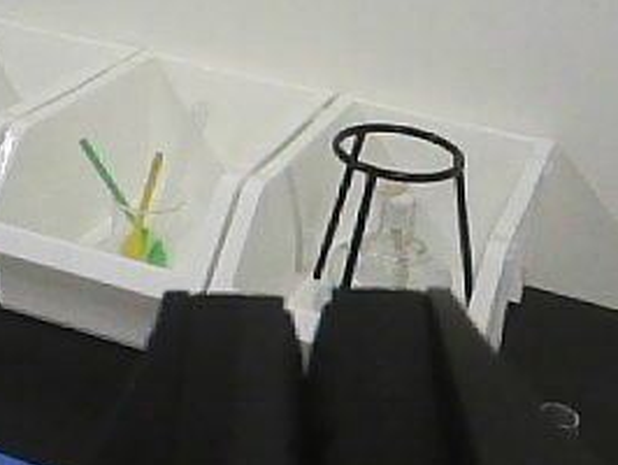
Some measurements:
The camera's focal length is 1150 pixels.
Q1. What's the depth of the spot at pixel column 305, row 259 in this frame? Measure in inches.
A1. 31.3 inches

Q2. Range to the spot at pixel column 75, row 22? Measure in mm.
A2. 885 millimetres

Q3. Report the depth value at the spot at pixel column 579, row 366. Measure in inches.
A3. 29.9 inches

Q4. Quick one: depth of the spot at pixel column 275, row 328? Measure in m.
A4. 0.108 metres

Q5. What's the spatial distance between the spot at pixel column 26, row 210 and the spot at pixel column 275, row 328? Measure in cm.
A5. 64.4 centimetres

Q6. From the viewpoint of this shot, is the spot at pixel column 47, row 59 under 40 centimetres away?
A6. nope

